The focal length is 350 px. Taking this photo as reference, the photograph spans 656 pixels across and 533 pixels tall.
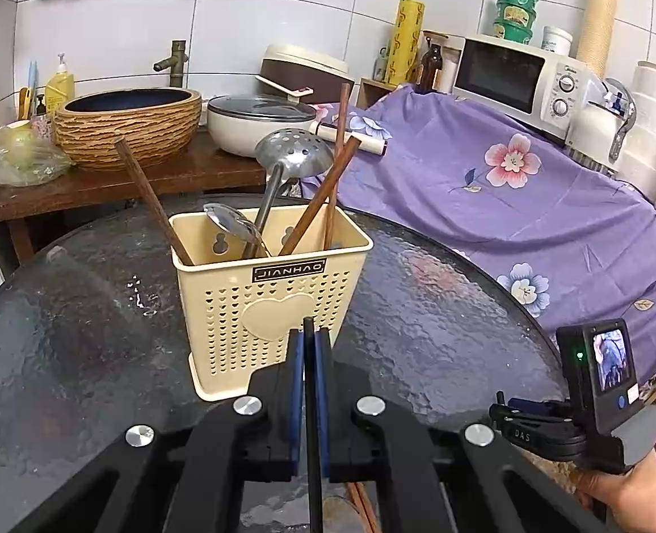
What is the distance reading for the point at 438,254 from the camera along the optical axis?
1.962 ft

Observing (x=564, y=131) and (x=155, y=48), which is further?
(x=155, y=48)

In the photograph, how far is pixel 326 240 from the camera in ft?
1.01

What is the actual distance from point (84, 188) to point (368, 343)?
2.063 feet

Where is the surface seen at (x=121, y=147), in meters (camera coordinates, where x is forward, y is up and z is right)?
(0.151, 0.061, -0.108)

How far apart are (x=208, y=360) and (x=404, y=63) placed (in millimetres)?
1246

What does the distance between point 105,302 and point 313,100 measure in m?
0.85

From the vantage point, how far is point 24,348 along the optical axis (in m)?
0.27

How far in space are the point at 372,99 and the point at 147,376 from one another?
1313mm

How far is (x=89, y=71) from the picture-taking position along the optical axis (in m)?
0.75

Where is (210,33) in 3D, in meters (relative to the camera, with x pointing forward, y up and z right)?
(0.893, 0.748, -0.372)

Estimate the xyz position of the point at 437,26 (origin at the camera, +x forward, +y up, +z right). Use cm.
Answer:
(110.0, 94.5, 45.1)

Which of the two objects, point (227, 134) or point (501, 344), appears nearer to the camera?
point (501, 344)

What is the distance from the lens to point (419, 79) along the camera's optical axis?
1.07m

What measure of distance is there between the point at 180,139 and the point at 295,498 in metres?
0.75

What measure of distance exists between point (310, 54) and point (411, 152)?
0.43m

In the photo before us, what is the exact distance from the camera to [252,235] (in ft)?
0.81

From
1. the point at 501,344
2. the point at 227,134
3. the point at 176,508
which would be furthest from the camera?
the point at 227,134

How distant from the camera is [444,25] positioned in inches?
42.18

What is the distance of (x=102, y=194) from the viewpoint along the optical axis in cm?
59.8

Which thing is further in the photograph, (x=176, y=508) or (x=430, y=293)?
(x=430, y=293)

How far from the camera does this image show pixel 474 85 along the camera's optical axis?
975 mm

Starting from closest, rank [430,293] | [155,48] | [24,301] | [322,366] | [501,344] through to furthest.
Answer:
[322,366] < [24,301] < [501,344] < [430,293] < [155,48]
